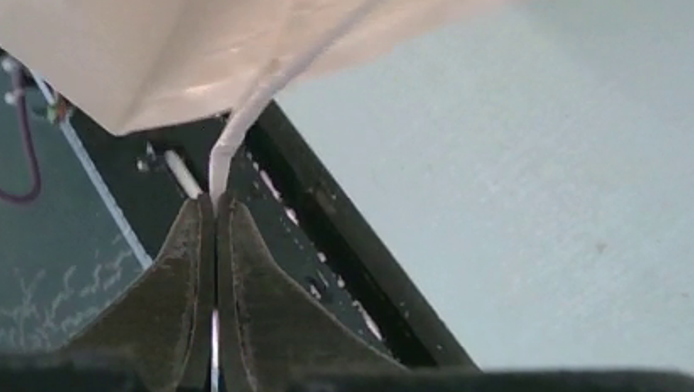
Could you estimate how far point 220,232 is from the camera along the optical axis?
119mm

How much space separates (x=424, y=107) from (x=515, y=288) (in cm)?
9.9

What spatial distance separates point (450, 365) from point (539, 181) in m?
0.108

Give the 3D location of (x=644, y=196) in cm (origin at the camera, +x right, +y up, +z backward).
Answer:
(12.5, 0.1, -33.9)

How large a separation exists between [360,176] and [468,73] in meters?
0.083

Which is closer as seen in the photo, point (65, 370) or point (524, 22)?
point (65, 370)

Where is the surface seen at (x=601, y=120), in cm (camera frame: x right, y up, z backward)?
(11.1, 3.4, -34.3)

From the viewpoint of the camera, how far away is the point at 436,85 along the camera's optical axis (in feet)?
1.251

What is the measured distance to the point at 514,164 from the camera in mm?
367

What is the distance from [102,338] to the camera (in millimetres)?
78

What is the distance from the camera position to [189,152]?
47.5cm

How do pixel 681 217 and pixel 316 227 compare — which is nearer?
pixel 681 217

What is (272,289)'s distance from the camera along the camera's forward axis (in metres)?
0.096

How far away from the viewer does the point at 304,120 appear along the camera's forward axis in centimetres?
42.7

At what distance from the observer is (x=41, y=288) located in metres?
0.576

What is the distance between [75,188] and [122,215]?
0.057 metres

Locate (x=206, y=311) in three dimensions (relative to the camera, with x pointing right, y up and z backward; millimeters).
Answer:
(-18, -14, -90)

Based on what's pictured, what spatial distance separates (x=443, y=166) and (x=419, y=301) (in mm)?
76

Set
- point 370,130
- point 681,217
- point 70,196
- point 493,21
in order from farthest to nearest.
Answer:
point 70,196
point 370,130
point 493,21
point 681,217

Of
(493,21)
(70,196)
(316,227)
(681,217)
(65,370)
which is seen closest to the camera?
(65,370)

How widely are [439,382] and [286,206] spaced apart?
405 mm

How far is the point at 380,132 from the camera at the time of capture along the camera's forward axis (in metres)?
0.401

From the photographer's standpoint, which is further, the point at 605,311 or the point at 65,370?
the point at 605,311
